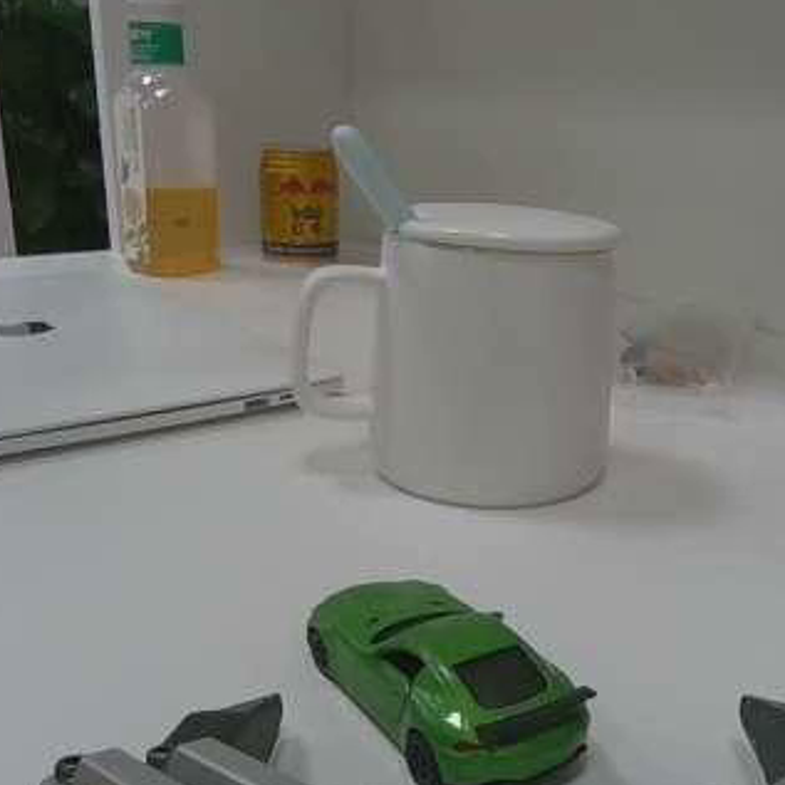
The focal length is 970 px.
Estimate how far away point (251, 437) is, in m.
0.405
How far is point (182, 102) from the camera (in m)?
0.692
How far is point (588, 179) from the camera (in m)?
0.730
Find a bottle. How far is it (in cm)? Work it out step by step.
Pixel: (162, 112)
Edges: (115, 126), (214, 122)
Size in the image = √((214 − 115)² + (126 − 122)²) = 99 px
Physical size ≈ 7.0 cm
Distance = focal length × physical size / size in the image = 970 × 7.0 / 99 = 68.6 cm
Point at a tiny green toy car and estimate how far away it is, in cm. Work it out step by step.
Pixel: (474, 706)
Edges: (397, 744), (500, 617)
Size in the image = √((500 − 397)² + (744 − 617)²) = 164 px
Physical size ≈ 3.6 cm
Distance = focal length × physical size / size in the image = 970 × 3.6 / 164 = 21.3 cm
